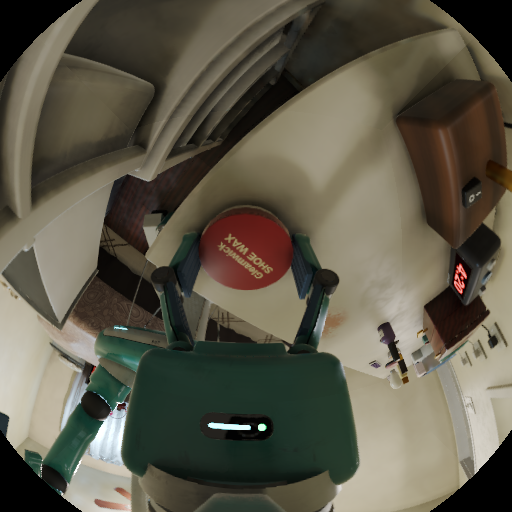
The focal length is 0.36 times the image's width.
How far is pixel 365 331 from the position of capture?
266 mm

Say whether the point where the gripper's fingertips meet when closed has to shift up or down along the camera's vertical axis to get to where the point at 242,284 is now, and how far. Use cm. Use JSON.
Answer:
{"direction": "down", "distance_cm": 2.5}

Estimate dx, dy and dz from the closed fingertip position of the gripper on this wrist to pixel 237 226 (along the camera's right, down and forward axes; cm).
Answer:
(-0.4, -1.7, -1.8)

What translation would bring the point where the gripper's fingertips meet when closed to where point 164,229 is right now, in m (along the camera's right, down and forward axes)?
(-0.070, -0.020, 0.008)

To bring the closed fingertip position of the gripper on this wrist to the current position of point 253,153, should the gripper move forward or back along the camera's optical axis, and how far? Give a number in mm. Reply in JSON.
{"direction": "back", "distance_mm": 27}

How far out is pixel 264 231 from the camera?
0.397 ft

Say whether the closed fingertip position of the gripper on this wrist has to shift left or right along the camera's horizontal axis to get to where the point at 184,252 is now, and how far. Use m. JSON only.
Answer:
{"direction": "left", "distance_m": 0.038}

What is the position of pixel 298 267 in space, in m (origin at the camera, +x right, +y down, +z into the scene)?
(0.028, 0.007, 0.119)

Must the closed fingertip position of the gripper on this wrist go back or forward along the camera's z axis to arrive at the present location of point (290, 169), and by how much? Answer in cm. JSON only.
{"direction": "back", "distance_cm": 2.0}

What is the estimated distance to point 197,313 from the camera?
2.739 feet

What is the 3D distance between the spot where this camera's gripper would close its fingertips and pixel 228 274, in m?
0.02

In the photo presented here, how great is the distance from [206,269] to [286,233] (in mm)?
66

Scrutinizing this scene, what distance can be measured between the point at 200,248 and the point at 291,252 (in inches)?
2.56

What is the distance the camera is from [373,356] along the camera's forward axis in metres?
0.37

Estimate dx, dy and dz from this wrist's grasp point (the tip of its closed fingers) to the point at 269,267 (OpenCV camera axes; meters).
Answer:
(0.018, 0.011, 0.004)

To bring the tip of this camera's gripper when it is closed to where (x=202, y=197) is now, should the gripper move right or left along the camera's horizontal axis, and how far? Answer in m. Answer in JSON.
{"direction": "left", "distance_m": 0.031}

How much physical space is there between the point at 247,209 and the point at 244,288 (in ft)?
0.22

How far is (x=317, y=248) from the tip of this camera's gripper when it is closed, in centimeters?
6.5

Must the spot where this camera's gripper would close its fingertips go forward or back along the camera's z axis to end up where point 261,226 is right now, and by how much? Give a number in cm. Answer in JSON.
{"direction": "back", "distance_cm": 1.8}

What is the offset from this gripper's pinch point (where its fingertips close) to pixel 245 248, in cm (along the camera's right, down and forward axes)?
(0.0, -0.3, -0.8)
